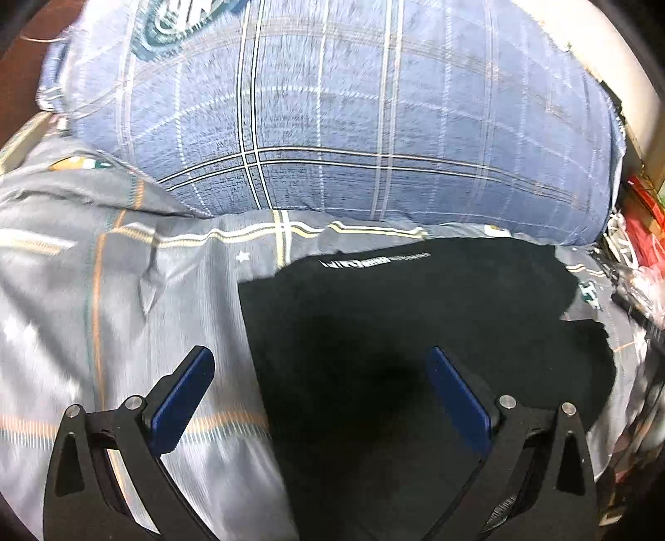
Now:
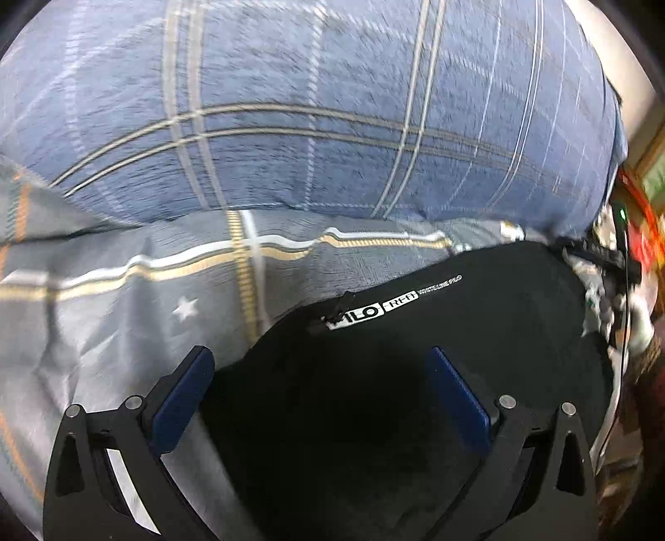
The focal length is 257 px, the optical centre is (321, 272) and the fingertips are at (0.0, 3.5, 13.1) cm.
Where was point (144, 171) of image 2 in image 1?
[224, 180]
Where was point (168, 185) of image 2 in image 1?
[237, 190]
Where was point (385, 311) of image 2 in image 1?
[363, 266]
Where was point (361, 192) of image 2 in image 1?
[357, 199]
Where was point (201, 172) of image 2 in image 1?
[257, 184]
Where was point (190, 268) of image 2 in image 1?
[247, 237]
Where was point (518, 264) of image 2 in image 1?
[493, 252]
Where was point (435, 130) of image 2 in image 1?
[401, 155]
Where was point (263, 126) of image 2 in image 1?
[292, 159]
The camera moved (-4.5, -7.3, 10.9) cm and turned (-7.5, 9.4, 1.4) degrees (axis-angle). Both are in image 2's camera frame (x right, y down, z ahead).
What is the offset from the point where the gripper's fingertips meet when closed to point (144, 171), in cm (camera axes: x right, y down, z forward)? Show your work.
Match in image 1: (224, 180)
Lens distortion: too large to triangulate
Depth ≈ 14.6 cm
Right of the camera ≈ -13.2 cm
Down from the camera ≈ -7.5 cm
Offset = (right, down, depth) - fingertips = (-13.2, -7.5, 14.6) - (0.0, 3.5, 13.1) = (-13.2, -11.0, 1.5) cm
Between the fingers? no
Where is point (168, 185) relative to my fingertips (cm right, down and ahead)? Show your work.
Match in image 1: (237, 190)
Lens distortion: too large to triangulate
Depth ≈ 16.4 cm
Right of the camera ≈ -11.8 cm
Down from the camera ≈ -6.7 cm
Offset = (right, down, depth) - fingertips = (-11.8, -6.7, 16.4) - (0.0, 3.5, 13.1) = (-11.8, -10.2, 3.3) cm
Between the fingers? no
